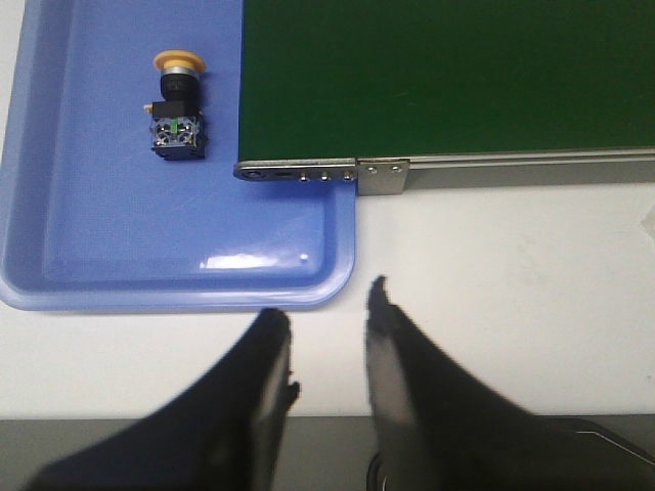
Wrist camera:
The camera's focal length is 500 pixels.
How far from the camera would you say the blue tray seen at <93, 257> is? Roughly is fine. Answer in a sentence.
The blue tray seen at <93, 257> lies at roughly 38 cm from the camera.
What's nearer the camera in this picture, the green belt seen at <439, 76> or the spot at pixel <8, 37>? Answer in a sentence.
When the green belt seen at <439, 76> and the spot at pixel <8, 37> are compared by distance to the camera, the closer is the green belt seen at <439, 76>.
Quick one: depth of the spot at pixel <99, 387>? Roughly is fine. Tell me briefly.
The spot at pixel <99, 387> sits 35 cm from the camera.
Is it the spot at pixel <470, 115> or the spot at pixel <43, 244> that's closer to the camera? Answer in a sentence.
Weighing the spot at pixel <470, 115> against the spot at pixel <43, 244> for camera distance, the nearer is the spot at pixel <470, 115>.
